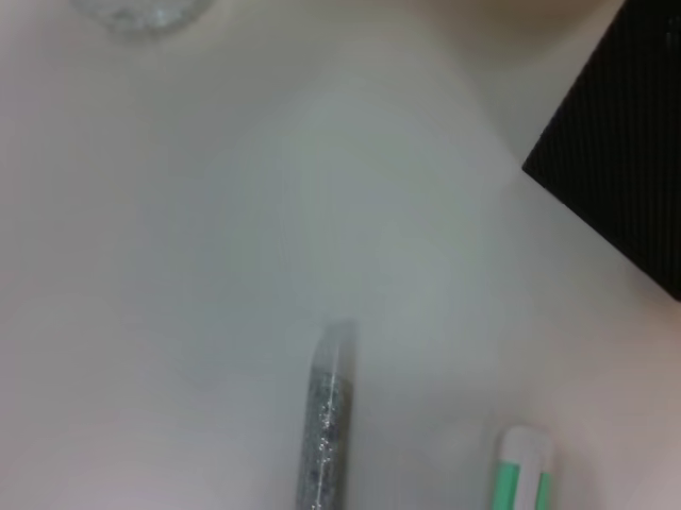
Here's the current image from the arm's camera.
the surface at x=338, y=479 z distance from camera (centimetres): 19.0
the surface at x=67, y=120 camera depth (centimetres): 23.2
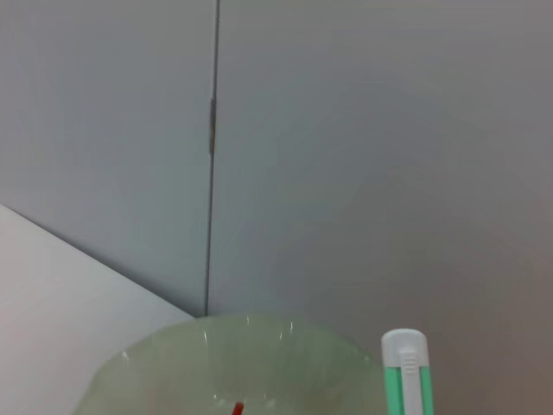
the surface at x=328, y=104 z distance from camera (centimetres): 35.8
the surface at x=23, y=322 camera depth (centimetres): 47.0
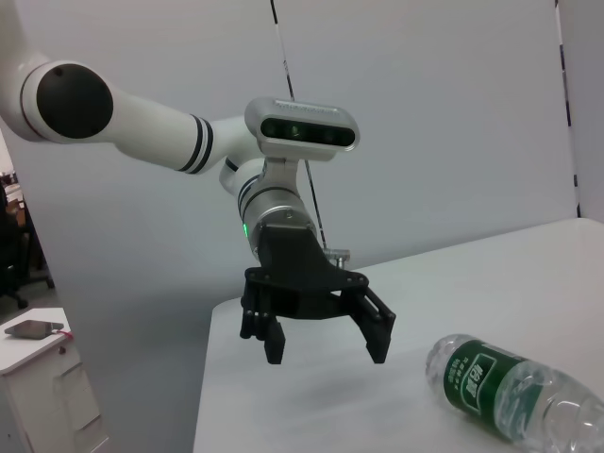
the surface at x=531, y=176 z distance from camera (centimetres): 89.8
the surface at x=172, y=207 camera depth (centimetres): 85.3
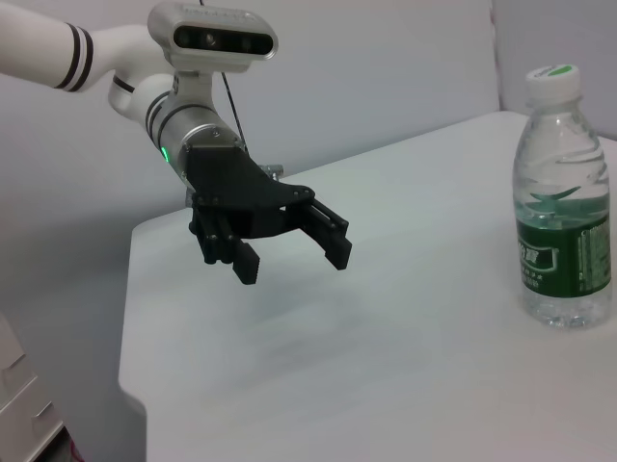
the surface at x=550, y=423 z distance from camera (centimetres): 34.3
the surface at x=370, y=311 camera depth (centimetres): 49.5
